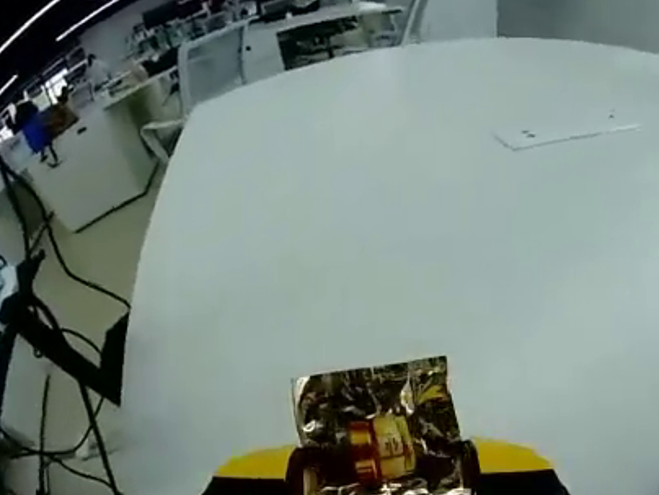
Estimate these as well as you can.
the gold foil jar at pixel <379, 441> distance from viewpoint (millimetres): 108
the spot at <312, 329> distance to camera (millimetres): 242
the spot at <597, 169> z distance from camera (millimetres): 297
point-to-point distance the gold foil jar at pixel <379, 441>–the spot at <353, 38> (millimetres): 3322
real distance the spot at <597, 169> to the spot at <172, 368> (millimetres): 471
